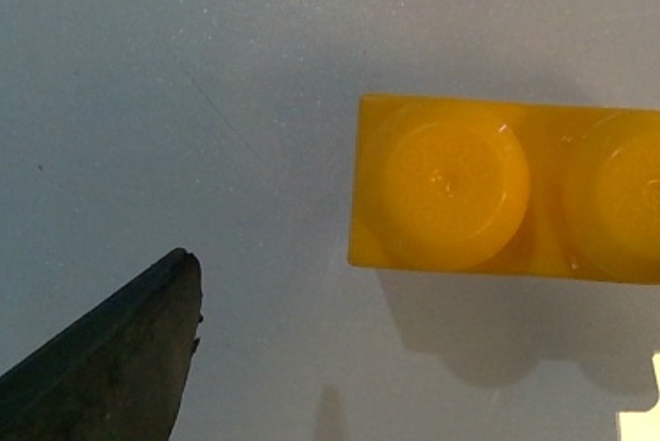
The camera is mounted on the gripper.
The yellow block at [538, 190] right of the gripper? yes
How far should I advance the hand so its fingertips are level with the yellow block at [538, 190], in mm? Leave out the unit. 18
